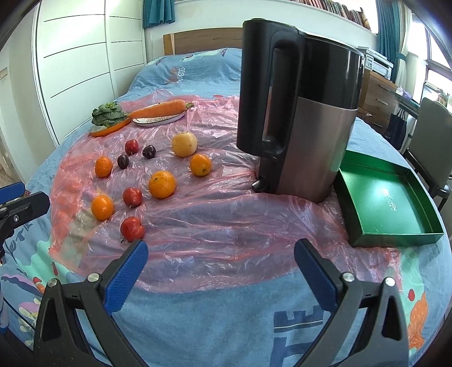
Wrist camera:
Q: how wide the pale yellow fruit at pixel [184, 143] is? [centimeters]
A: 4.9 cm
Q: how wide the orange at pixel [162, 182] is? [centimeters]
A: 4.5 cm
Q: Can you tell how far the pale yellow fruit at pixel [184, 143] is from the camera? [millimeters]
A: 316 mm
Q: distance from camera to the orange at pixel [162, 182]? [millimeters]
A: 252 mm
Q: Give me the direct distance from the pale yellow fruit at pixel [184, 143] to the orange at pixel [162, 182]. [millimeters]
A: 102 mm
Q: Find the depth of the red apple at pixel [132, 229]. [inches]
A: 7.7 in
